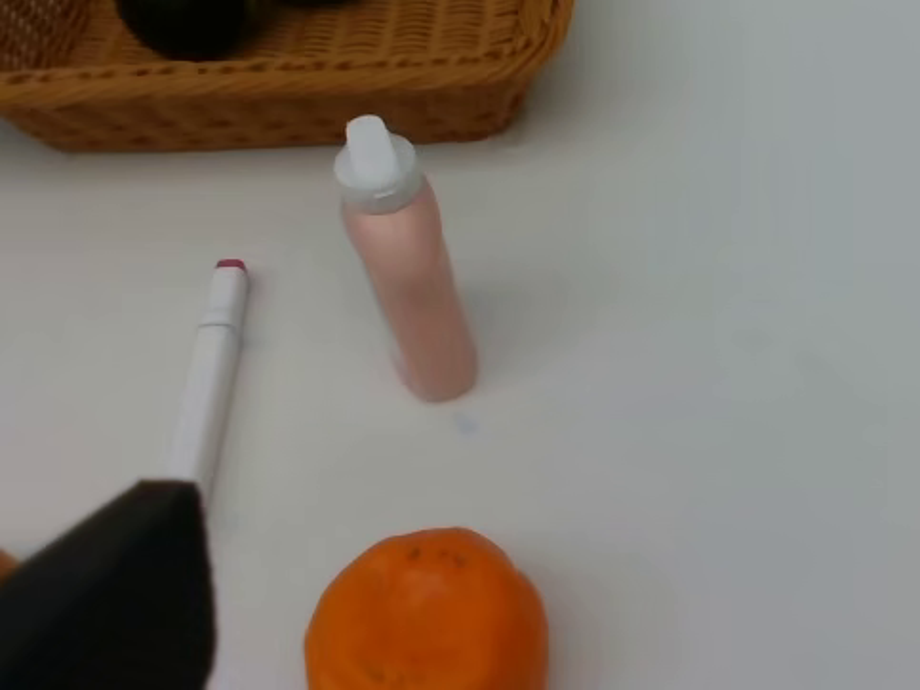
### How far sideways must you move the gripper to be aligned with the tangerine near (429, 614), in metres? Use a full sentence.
To be in line with the tangerine near (429, 614), the fingertips should slide 0.056 metres to the left.

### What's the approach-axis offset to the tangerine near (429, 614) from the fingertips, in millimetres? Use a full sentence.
The fingertips would draw even with the tangerine near (429, 614) after a forward move of 172 millimetres.

